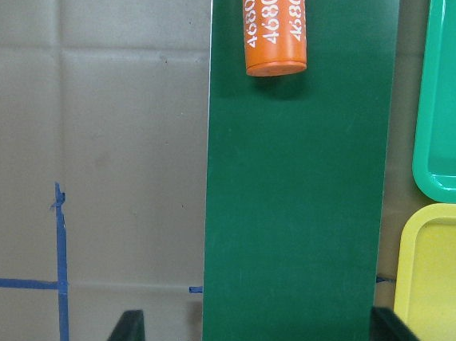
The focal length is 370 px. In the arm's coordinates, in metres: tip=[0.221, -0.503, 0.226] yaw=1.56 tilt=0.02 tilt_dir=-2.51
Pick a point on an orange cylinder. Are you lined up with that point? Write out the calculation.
Orange cylinder: at (275, 16)
Where the gripper would land: (244, 238)
Offset right in the image ≈ 0.022 m
Offset up in the image ≈ 0.167 m
Image right, in the arm's axes = (cos(yaw), sin(yaw)) = (cos(1.56), sin(1.56)) = (0.011, 1.000)
Image up, in the arm's axes = (-sin(yaw), cos(yaw)) = (-1.000, 0.011)
Move = offset right · image right + offset up · image up = 0.022 · (0.011, 1.000) + 0.167 · (-1.000, 0.011) = (-0.167, 0.024) m
Goal = tip + move = (0.221, -0.503) + (-0.167, 0.024) = (0.054, -0.479) m
Distance to move = √((-0.167)² + 0.024²) = 0.169 m
Lined up (within 0.02 m)? 0.169 ≥ 0.02, so no
